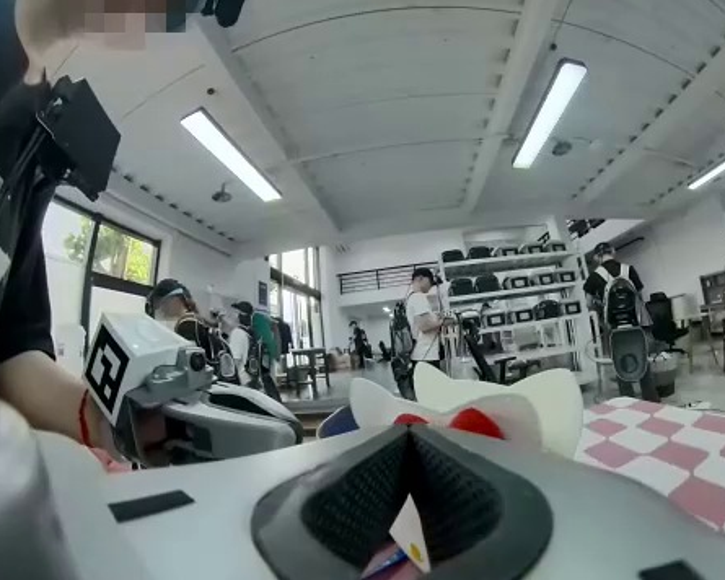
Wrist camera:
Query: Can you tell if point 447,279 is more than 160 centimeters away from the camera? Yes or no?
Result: Yes
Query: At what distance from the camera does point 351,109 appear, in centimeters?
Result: Looks like 192.3 centimeters.
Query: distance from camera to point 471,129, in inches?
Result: About 82.1 inches from the camera.
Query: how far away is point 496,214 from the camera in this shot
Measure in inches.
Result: Looks like 134.4 inches.
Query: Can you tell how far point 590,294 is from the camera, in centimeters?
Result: Roughly 175.6 centimeters.
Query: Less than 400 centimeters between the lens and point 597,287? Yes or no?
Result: Yes
